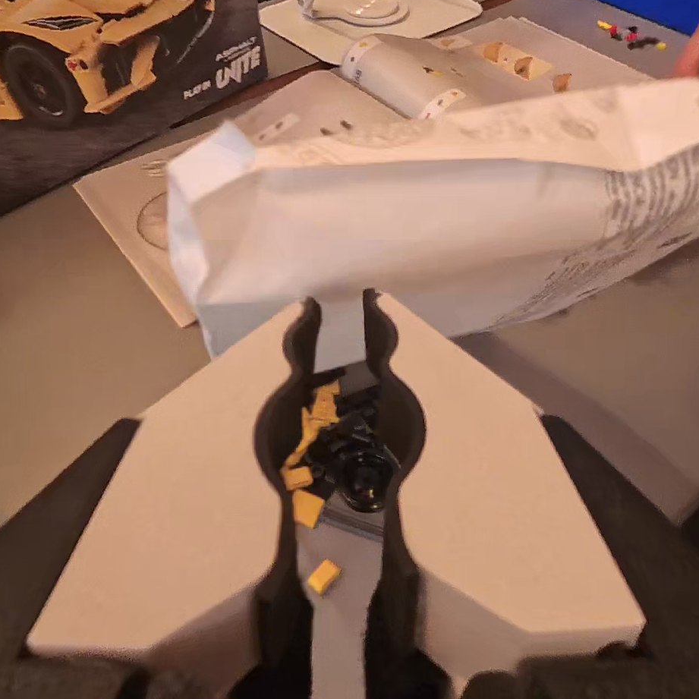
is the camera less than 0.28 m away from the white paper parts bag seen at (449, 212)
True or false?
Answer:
true
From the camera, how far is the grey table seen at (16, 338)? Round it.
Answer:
That's 0.39 m.
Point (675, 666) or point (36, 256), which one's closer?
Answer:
point (675, 666)
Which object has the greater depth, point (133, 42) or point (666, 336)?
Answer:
Probably point (133, 42).
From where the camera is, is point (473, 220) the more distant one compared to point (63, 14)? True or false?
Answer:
false
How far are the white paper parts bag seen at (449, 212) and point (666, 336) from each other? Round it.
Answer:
About 0.31 m, straight-line.
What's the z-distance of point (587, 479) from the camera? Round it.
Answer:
The depth is 0.08 m.
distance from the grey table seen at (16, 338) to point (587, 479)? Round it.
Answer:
It comes to 0.40 m.
